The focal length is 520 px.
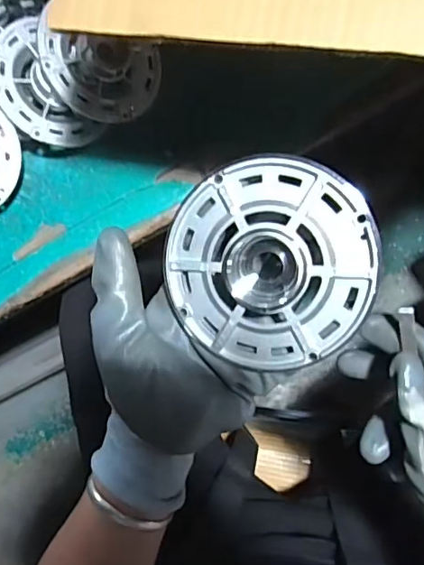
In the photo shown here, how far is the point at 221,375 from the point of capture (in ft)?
0.95

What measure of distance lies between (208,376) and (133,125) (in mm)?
288

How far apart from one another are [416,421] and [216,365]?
114 mm

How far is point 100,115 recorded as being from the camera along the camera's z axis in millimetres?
464

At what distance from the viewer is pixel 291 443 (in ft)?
1.97

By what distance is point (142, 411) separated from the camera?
289 mm

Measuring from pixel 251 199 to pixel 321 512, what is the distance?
1.131 ft

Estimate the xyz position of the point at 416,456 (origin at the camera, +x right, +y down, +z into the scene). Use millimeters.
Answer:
(114, 98, 291)

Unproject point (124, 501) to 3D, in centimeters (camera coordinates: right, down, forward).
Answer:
(-5.3, 13.1, 30.0)

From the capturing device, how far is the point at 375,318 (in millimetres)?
320

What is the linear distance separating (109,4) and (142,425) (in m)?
0.23

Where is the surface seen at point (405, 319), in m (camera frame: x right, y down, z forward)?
(0.109, 0.022, 0.301)

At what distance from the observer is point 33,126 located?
45.3cm

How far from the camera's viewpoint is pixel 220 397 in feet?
0.95

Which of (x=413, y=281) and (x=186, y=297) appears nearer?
(x=186, y=297)

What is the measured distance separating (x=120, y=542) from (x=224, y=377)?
12.7cm

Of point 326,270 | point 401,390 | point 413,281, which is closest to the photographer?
point 326,270

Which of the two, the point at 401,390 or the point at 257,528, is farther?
the point at 257,528

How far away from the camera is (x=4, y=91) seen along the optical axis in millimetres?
444

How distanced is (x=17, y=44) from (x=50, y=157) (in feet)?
0.31

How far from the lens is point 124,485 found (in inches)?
11.84

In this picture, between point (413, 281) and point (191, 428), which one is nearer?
point (191, 428)

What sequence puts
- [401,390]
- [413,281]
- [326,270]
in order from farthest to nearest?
[413,281] > [401,390] > [326,270]
